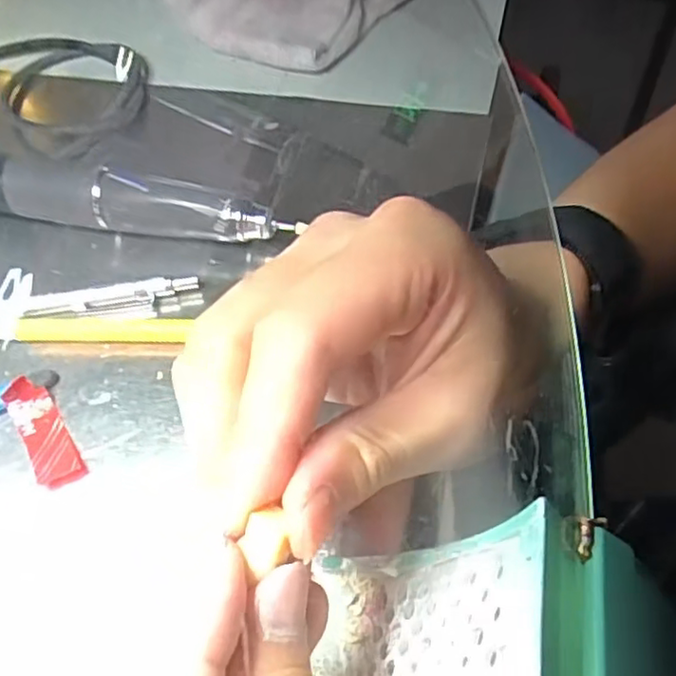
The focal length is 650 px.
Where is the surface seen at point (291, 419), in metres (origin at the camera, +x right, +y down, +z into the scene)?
(-0.010, 0.019, 0.136)

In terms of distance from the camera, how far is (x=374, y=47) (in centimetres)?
40.3

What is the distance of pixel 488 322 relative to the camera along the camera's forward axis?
0.543ft

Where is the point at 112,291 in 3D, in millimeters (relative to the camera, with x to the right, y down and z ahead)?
(-93, -16, 277)

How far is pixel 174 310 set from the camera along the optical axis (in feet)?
0.937

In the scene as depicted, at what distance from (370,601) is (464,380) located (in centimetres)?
7.6

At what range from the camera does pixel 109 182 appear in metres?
0.297

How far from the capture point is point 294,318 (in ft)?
0.463

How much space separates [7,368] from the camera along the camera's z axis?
0.267 m

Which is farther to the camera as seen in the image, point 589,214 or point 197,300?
point 197,300

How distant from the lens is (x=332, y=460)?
5.44 inches

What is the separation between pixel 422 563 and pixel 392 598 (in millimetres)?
16

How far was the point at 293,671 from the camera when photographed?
12.6cm

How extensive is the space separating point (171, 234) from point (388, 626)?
194mm

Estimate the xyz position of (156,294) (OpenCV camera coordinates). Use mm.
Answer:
(-75, -15, 279)

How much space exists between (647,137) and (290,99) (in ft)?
0.585

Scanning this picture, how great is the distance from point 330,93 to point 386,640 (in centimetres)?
28.2

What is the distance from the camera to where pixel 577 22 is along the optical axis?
2.058 feet
